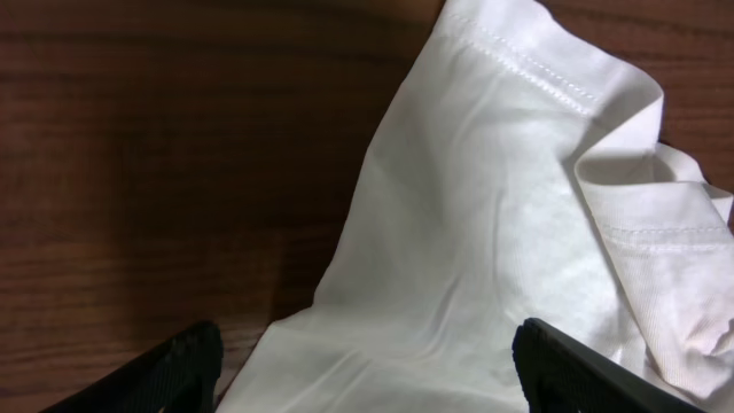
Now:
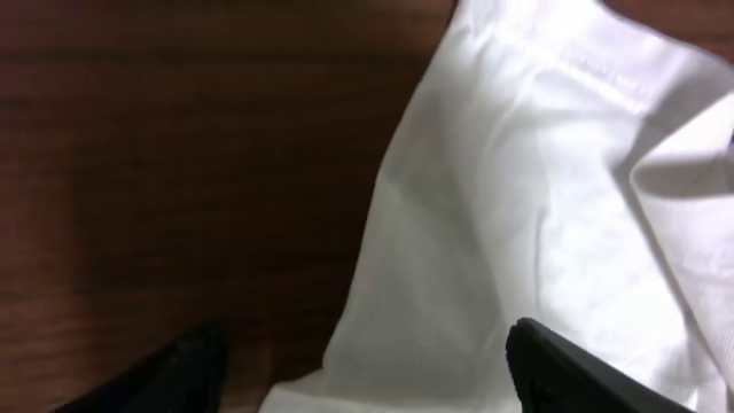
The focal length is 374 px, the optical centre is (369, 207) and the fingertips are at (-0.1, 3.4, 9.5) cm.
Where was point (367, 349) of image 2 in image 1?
[349, 294]
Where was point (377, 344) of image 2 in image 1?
[358, 291]
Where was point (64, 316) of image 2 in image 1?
[102, 256]
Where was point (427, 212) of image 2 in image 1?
[404, 188]
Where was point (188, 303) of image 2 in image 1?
[204, 249]
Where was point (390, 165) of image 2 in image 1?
[376, 147]
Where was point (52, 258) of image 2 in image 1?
[93, 208]
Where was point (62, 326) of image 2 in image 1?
[99, 264]
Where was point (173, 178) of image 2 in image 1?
[195, 146]
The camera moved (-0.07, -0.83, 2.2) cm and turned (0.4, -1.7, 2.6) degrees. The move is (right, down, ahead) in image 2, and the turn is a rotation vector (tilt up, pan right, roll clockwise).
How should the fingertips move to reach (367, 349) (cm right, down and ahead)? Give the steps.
In image 1: (349, 294)
Lens distortion: small
Without the rotation = (349, 294) rotated by (-0.4, 1.7, -2.6) degrees = (364, 297)
Parallax in y = 297 − 349 = -52 px
Pixels from centre = 297 − 207 = 90 px
Depth = (focal length × move down − pixels from centre × move ahead) ÷ parallax = (374 × (-0.83) − 90 × 2.2) ÷ (-52) = (-310.42 − 198) ÷ (-52) = -508.42 ÷ (-52) = 9.8 cm
Right of the camera = (x − centre x) × depth ÷ focal length = (367 − 369) × 9.8 ÷ 374 = -0.1 cm
Down from the camera = (y − centre y) × depth ÷ focal length = (349 − 207) × 9.8 ÷ 374 = 3.7 cm
Offset = (right, down, depth) − fingertips = (-0.1, 3.7, 9.8) − (-0.1, 3.4, 9.5) = (0.0, 0.3, 0.3) cm
If I closed now, would that point be between the fingertips? yes
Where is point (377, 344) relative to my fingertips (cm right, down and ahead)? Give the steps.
In image 1: (358, 291)
Lens distortion: small
Without the rotation = (358, 291) rotated by (-0.4, 1.7, -2.6) degrees = (373, 294)
Parallax in y = 294 − 344 = -50 px
Pixels from centre = 294 − 207 = 87 px
Depth = (focal length × move down − pixels from centre × move ahead) ÷ parallax = (374 × (-0.83) − 87 × 2.2) ÷ (-50) = (-310.42 − 191.4) ÷ (-50) = -501.82 ÷ (-50) = 10.0 cm
Right of the camera = (x − centre x) × depth ÷ focal length = (377 − 369) × 10.0 ÷ 374 = 0.2 cm
Down from the camera = (y − centre y) × depth ÷ focal length = (344 − 207) × 10.0 ÷ 374 = 3.7 cm
Offset = (right, down, depth) − fingertips = (0.2, 3.7, 10.0) − (-0.1, 3.4, 9.5) = (0.3, 0.3, 0.5) cm
If I closed now, would that point be between the fingertips? yes
